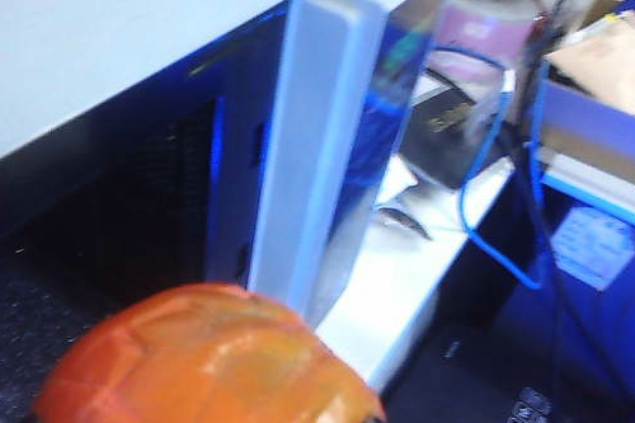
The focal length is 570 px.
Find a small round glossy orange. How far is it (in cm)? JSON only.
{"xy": [203, 398], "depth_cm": 9.4}
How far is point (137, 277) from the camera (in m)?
0.325
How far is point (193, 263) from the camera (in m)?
0.281
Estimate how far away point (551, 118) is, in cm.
58.4
